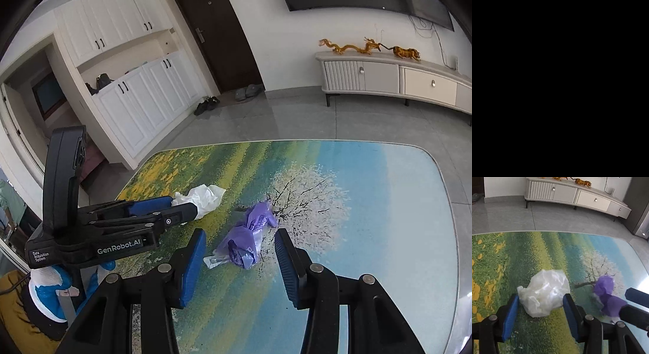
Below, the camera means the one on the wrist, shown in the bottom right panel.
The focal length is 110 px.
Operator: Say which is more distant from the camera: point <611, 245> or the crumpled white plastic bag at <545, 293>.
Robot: Point <611, 245>
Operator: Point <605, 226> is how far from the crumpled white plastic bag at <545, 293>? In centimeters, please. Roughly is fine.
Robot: 163 centimeters
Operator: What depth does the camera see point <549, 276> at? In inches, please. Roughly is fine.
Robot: 5 inches
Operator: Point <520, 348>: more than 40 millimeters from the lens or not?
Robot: Yes
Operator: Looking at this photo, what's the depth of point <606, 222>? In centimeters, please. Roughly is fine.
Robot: 160 centimeters
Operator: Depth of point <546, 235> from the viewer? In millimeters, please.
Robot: 218 millimeters
